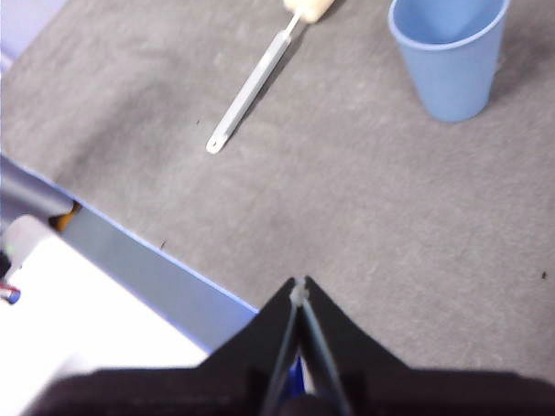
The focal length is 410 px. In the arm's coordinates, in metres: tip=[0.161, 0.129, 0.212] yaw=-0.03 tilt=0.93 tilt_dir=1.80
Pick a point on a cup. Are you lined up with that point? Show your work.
Cup: at (450, 50)
Spot straight below the gripper: (389, 377)
Error right in the image ≈ 0.076 m
Error up in the image ≈ 0.191 m
Image right, in the arm's axes = (cos(yaw), sin(yaw)) = (cos(-0.03), sin(-0.03)) = (1.000, -0.030)
Image up, in the arm's axes = (-sin(yaw), cos(yaw)) = (0.030, 1.000)
Move = error right * image right + error up * image up = 0.076 * (1.000, -0.030) + 0.191 * (0.030, 1.000) = (0.082, 0.189) m
Goal = tip + move = (0.161, 0.129) + (0.082, 0.189) = (0.243, 0.318) m
Distance to move = sqrt(0.082^2 + 0.189^2) = 0.206 m
Lined up (within 0.02 m)? 0.206 >= 0.02, so no
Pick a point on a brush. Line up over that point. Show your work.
Brush: at (251, 80)
Spot straight below the gripper: (389, 377)
Error right in the image ≈ -0.122 m
Error up in the image ≈ 0.317 m
Image right, in the arm's axes = (cos(yaw), sin(yaw)) = (cos(-0.03), sin(-0.03)) = (1.000, -0.030)
Image up, in the arm's axes = (-sin(yaw), cos(yaw)) = (0.030, 1.000)
Move = error right * image right + error up * image up = -0.122 * (1.000, -0.030) + 0.317 * (0.030, 1.000) = (-0.112, 0.321) m
Goal = tip + move = (0.161, 0.129) + (-0.112, 0.321) = (0.049, 0.450) m
Distance to move = sqrt((-0.112)^2 + 0.321^2) = 0.340 m
Lined up already (within 0.02 m)? 0.340 >= 0.02, so no
